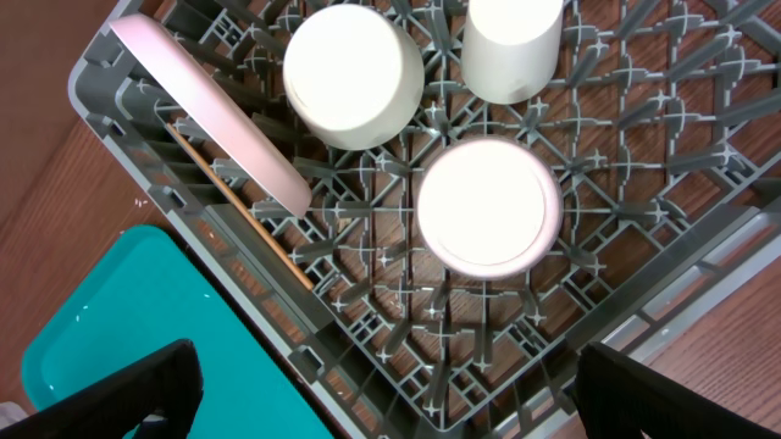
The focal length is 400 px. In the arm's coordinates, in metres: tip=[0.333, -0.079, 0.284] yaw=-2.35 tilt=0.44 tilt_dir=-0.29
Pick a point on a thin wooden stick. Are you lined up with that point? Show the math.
Thin wooden stick: pixel (204, 166)
Going straight down, the gripper lands at: (447, 254)
Offset right in the image ≈ -0.263 m
Offset up in the image ≈ 0.074 m
Image right, in the arm's axes = (cos(yaw), sin(yaw)) = (cos(-2.35), sin(-2.35)) = (-0.703, -0.711)
Image up, in the arm's axes = (-sin(yaw), cos(yaw)) = (0.711, -0.703)
Move = offset right × image right + offset up × image up = -0.263 × (-0.703, -0.711) + 0.074 × (0.711, -0.703) = (0.238, 0.135) m
Target = tip + move = (0.333, -0.079) + (0.238, 0.135) = (0.571, 0.056) m
Length of the move = √(0.238² + 0.135²) = 0.274 m
Lined up (within 0.02 m)? 0.274 ≥ 0.02, so no
